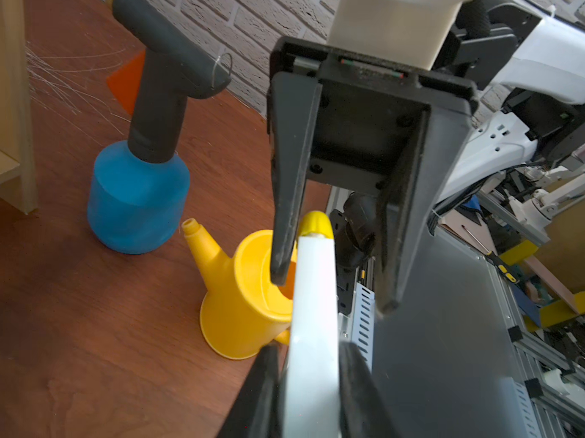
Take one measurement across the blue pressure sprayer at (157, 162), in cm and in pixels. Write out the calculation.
Actual size ≈ 23.2 cm
Edges: (154, 249), (164, 17)
Apparent size = √((164 − 154)² + (249 − 17)²) = 232 px
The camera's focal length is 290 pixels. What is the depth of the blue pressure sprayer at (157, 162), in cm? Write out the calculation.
Distance = focal length × actual size / apparent size = 290 × 23.2 / 232 = 29.0 cm
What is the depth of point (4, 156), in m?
0.263
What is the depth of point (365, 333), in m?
0.440
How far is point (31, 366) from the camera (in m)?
0.245
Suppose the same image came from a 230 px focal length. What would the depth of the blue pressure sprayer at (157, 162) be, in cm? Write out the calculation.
Distance = focal length × actual size / apparent size = 230 × 23.2 / 232 = 23.0 cm
